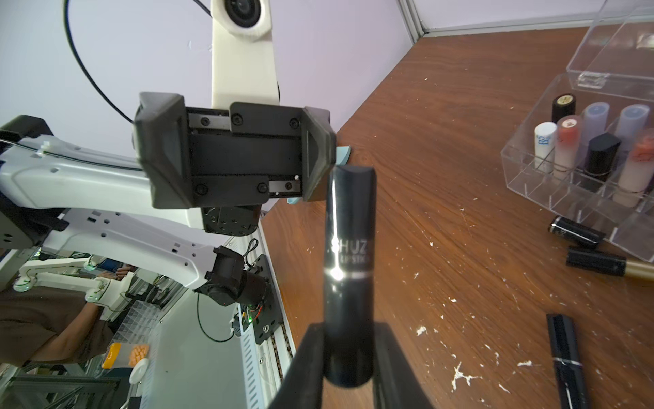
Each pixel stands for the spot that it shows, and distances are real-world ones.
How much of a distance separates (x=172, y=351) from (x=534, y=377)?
80.7 centimetres

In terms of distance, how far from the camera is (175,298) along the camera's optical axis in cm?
78.8

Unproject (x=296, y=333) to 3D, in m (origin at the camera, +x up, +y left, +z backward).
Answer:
(-0.218, 0.074, -0.415)

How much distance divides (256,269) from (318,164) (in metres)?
0.512

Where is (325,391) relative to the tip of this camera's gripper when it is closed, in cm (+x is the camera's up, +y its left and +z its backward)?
(-20.4, 1.9, -23.9)

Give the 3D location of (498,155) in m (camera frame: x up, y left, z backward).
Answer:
(0.074, -0.256, -0.366)

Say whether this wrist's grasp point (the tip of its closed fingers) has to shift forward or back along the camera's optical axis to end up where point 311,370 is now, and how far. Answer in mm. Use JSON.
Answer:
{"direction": "back", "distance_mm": 28}

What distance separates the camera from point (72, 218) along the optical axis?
11.41 inches

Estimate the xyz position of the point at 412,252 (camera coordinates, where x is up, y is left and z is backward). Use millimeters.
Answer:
(-71, -120, -366)

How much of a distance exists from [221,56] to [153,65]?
502mm

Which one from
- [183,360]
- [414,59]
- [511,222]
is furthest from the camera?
[414,59]

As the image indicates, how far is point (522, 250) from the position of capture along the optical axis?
28.3cm

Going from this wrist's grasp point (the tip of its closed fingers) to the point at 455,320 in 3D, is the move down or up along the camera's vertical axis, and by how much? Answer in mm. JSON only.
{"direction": "down", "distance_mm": 84}

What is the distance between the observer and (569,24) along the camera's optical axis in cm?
40.5

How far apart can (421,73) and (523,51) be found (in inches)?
8.65

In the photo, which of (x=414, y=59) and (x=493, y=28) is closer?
(x=493, y=28)

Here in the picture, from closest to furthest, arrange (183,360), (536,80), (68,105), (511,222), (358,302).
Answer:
(358,302), (511,222), (536,80), (68,105), (183,360)

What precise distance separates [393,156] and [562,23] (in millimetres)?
367

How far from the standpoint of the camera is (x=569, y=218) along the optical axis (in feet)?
0.867

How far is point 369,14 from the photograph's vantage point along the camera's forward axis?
0.620m

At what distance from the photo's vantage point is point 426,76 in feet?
1.922

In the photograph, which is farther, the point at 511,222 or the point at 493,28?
the point at 493,28

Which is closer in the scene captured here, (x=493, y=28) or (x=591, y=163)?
(x=591, y=163)

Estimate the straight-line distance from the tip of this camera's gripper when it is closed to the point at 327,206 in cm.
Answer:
5.0

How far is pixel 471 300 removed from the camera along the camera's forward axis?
28.8 cm

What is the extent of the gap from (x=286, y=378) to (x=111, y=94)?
0.687m

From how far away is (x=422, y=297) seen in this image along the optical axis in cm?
32.3
